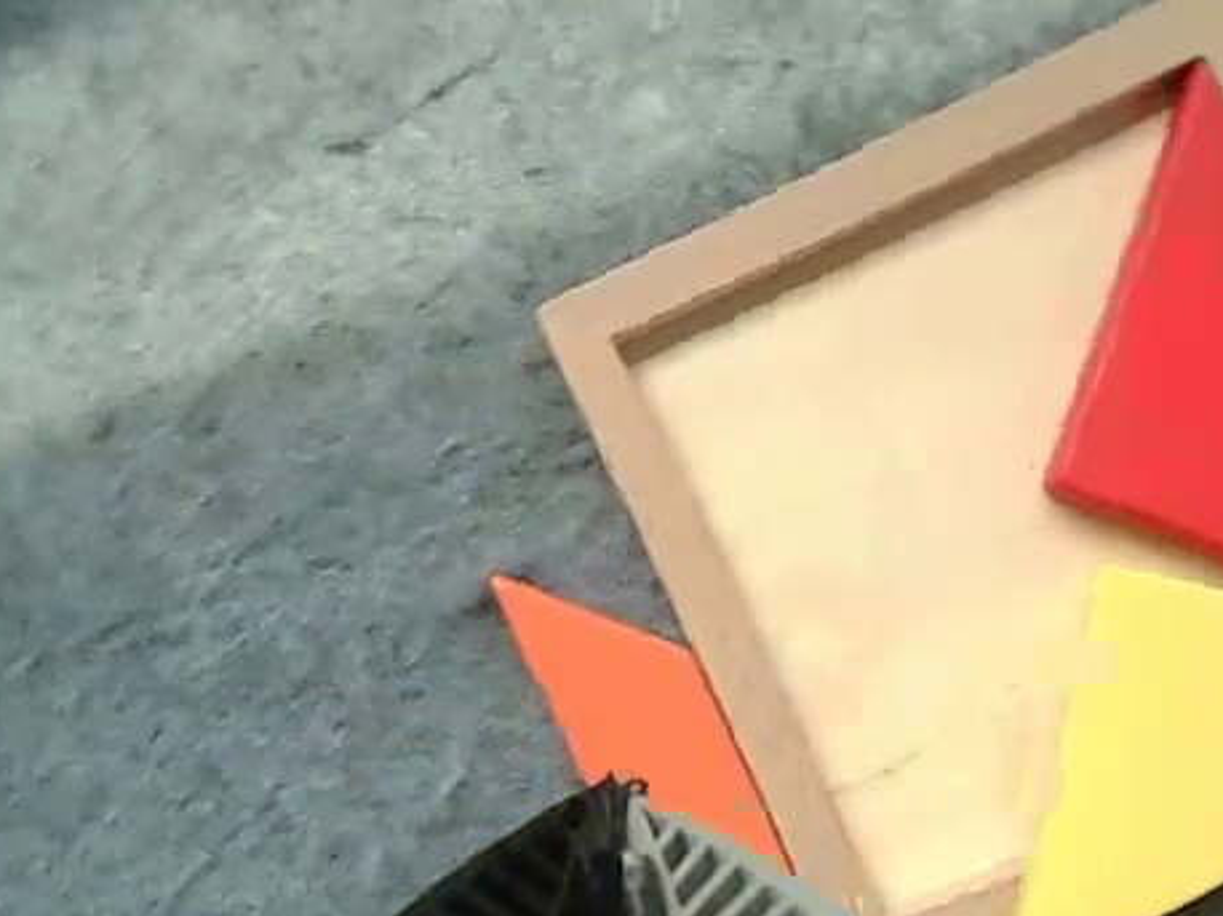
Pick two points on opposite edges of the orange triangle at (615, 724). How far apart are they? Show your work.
Actual size: about 2.5 cm
Endpoints: (566, 749), (705, 681)
Size in pixels = sqrt((705 - 566)^2 + (749 - 681)^2) = 155 px
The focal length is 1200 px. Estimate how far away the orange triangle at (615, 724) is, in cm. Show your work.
Distance = focal length * actual size / size in pixels = 1200 * 2.5 / 155 = 19.4 cm
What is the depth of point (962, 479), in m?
0.192
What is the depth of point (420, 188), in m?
0.199
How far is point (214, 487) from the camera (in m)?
0.204
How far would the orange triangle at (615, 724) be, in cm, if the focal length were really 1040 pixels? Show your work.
Distance = focal length * actual size / size in pixels = 1040 * 2.5 / 155 = 16.8 cm
